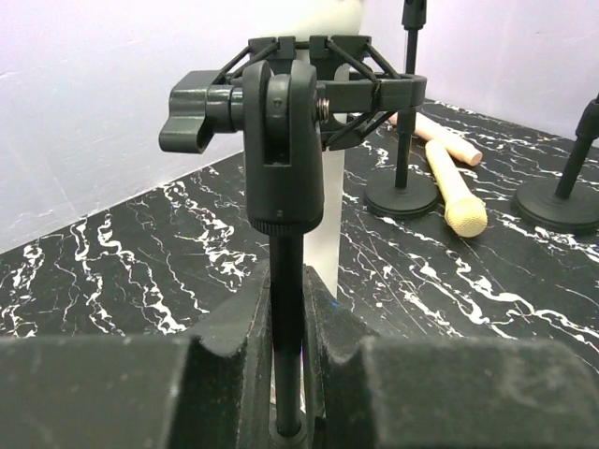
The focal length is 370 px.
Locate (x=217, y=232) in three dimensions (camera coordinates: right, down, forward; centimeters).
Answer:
(-11.2, 0.7, 54.7)

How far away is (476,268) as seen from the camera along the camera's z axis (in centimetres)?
43.6

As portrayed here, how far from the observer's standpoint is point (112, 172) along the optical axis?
0.618 metres

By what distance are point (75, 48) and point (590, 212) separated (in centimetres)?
72.9

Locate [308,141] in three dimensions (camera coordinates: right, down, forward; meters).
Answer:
(0.004, -0.020, 0.086)

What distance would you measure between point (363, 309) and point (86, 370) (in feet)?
1.310

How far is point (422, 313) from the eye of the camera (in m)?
0.397

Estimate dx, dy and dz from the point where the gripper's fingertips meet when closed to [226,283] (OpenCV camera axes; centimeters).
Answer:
(-8.3, 5.3, 31.6)

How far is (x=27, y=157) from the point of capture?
0.537 meters

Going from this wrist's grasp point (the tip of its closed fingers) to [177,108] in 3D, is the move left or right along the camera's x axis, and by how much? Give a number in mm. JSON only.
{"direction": "left", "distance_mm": 26}

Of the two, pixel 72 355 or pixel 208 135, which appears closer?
pixel 72 355

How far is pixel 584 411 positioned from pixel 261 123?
0.239 ft

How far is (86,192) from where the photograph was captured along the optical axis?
60.7 centimetres

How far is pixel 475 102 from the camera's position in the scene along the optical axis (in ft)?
2.536

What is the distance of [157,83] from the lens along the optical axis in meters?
0.596

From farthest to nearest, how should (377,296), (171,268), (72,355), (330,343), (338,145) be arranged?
(171,268), (377,296), (338,145), (330,343), (72,355)

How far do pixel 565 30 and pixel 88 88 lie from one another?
29.97 inches

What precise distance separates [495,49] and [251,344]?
2.705ft

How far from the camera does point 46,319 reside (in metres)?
0.454

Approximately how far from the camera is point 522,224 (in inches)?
19.10

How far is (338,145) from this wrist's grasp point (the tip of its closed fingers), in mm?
56

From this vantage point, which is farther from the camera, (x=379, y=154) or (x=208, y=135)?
(x=379, y=154)

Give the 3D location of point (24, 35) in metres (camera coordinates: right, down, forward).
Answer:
(-0.352, -0.253, 0.476)

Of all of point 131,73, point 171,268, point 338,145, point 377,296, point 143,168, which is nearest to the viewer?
point 338,145

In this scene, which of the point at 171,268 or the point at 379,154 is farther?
the point at 379,154

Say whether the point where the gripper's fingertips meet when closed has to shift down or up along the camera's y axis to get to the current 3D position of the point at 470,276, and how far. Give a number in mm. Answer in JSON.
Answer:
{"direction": "down", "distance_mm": 39}

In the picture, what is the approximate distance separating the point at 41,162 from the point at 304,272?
583mm
